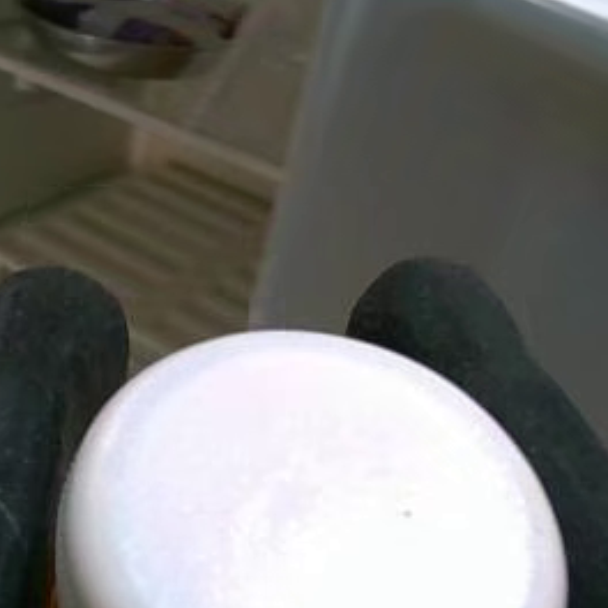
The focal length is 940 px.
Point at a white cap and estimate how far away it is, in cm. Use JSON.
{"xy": [309, 556], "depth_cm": 5.6}
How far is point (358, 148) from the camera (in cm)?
24.2
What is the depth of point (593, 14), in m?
0.189
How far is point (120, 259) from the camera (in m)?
0.740
